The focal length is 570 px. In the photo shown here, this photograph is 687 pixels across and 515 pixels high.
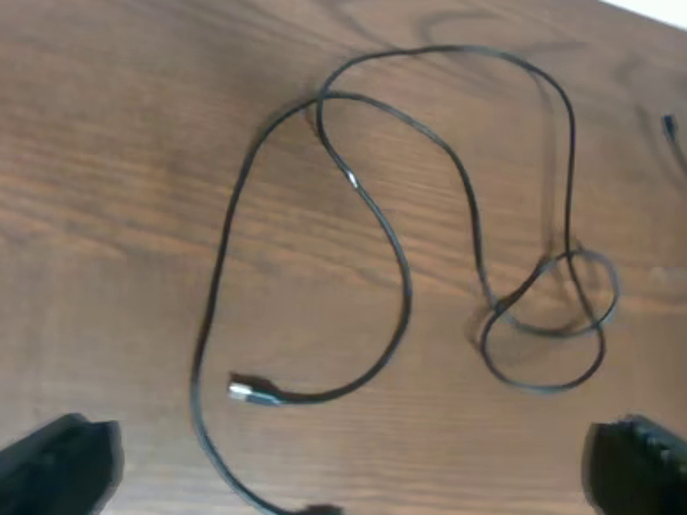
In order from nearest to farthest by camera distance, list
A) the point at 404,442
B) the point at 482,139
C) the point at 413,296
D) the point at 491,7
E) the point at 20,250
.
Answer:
1. the point at 20,250
2. the point at 404,442
3. the point at 413,296
4. the point at 482,139
5. the point at 491,7

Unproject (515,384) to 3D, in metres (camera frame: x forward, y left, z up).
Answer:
(0.468, -0.142, -0.104)

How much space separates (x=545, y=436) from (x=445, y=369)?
105 millimetres

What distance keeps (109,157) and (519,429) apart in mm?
376

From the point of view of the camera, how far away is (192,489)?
1.223 feet

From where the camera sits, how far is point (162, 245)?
1.316 ft

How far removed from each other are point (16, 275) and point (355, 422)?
249mm

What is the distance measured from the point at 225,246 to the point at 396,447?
19.3 cm

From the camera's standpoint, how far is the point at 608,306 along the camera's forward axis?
1.705 feet

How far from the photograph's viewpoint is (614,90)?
589mm

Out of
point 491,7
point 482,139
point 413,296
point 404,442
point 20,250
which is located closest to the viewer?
point 20,250

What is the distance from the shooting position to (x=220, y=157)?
43.0 centimetres

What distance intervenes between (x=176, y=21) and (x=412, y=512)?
0.411 metres

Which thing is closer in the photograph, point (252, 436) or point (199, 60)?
point (252, 436)

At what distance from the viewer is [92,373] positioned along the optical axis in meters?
0.369

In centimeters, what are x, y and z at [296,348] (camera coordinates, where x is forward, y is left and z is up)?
(41.6, 3.4, -6.6)

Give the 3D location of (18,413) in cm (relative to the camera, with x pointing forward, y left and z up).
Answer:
(35.0, 19.8, -9.5)

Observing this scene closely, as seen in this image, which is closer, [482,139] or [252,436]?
[252,436]

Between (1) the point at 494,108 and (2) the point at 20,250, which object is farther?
(1) the point at 494,108

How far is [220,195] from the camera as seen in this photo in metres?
0.423

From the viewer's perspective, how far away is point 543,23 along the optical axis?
1.894ft

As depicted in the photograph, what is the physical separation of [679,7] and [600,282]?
35.0 centimetres

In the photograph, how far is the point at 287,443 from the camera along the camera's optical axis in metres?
0.399
